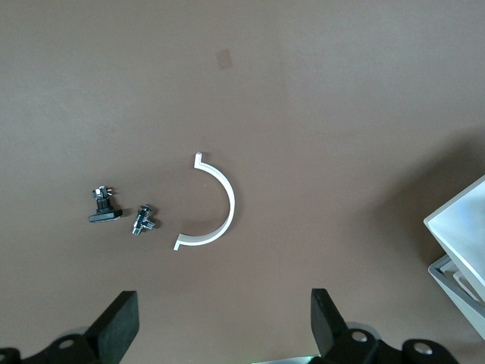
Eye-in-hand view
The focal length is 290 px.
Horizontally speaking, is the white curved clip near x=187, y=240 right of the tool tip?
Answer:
no
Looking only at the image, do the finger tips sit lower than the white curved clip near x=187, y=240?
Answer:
yes
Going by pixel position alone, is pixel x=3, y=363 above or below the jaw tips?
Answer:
below
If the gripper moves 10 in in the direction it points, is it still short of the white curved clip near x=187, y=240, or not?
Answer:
yes
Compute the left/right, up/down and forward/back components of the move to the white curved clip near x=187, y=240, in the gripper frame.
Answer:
left: 4.0 in; down: 3.2 in; forward: 15.8 in
